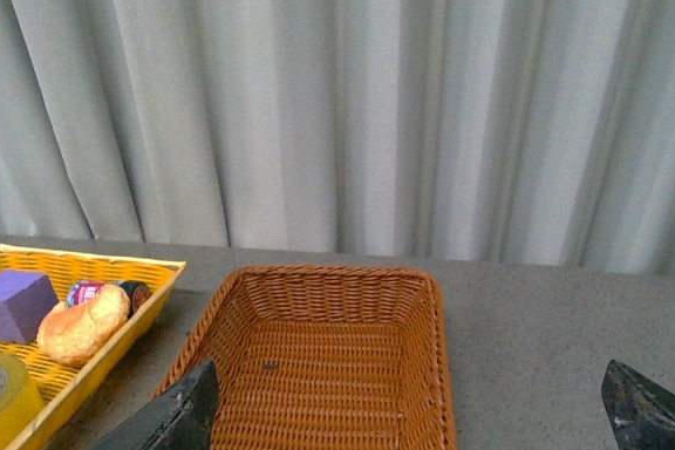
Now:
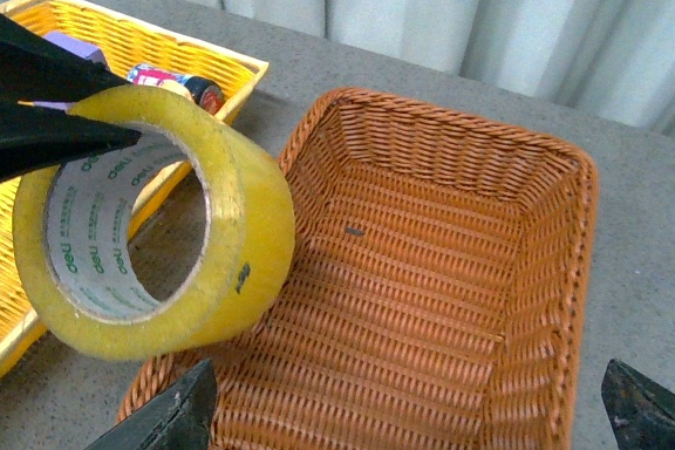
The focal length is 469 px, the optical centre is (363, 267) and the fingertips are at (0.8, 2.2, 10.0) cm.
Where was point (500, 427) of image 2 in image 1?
out of view
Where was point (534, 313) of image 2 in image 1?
[418, 384]
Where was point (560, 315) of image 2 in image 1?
[432, 374]
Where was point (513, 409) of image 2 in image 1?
out of view
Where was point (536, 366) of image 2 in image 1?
[425, 416]
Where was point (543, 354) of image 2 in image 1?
[428, 406]
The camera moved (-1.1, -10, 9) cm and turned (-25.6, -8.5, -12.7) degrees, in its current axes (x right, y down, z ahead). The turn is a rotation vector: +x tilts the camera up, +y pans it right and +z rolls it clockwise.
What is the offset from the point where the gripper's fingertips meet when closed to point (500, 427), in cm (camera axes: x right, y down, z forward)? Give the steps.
In image 1: out of view, so can't triangulate
Depth by eye ≈ 29.6 cm
Right of the camera ≈ 8.8 cm
Down from the camera ≈ 10.2 cm
From the fingertips = (right, down, depth) - fingertips = (8.8, 10.2, 29.6) - (0.8, 2.2, 10.0) = (8.0, 8.0, 19.6) cm
Between the fingers? no
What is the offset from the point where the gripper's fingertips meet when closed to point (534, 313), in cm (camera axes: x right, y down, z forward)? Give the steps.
In image 1: (418, 384)
Lens distortion: small
Corrected for the turn = (418, 384) rotated by (25.6, 8.5, 12.7) degrees = (485, 190)
Parallax in y = 190 - 313 = -123 px
Pixels from centre = 190 - 267 = -77 px
Depth = (focal length * move down - pixels from centre * move ahead) / parallax = (469 * (-10) - (-77) * 9) / (-123) = (-4690 - (-693)) / (-123) = -3997 / (-123) = 32.5 cm
Right of the camera ≈ 12.0 cm
Down from the camera ≈ 3.2 cm
From the fingertips = (right, down, depth) - fingertips = (12.0, 3.2, 32.5) - (0.8, 2.2, 10.0) = (11.2, 1.0, 22.5) cm
Between the fingers? no
